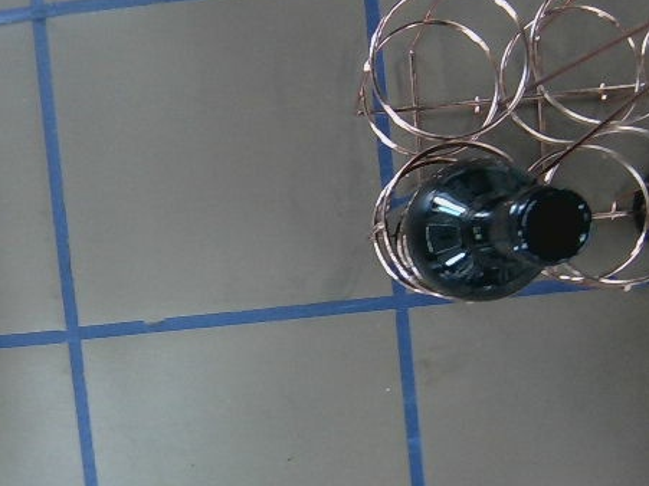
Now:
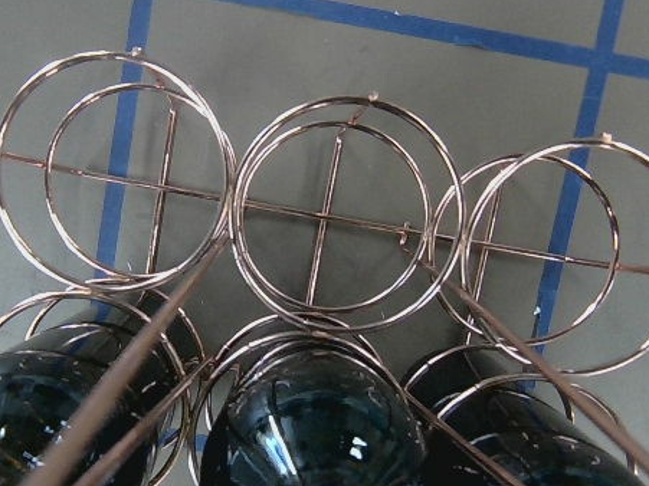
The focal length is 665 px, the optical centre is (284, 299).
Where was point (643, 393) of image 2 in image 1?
out of view
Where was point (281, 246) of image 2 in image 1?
[514, 127]
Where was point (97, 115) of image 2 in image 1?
[357, 74]
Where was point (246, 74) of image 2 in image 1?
[456, 12]
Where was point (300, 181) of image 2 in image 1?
[515, 76]
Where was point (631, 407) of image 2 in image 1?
out of view
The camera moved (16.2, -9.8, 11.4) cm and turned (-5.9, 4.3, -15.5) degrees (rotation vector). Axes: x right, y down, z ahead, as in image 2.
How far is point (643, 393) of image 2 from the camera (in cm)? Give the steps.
Match in image 1: out of view, so can't triangulate
Estimated depth ≈ 36.6 cm
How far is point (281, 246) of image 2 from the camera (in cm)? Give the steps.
Match in image 1: (514, 127)
Lens distortion: small
With the camera's turn undone = (514, 127) rotated by (5.9, -4.3, 15.5) degrees = (512, 120)
Parallax in x = 512 - 281 = 231 px
Pixels from centre = 512 - 284 = 228 px
Depth = (focal length × move right - pixels from centre × move ahead) / parallax = (665 × 16.2 - 228 × 11.4) / 231 = (10773 - 2599.2) / 231 = 8173.8 / 231 = 35.4 cm
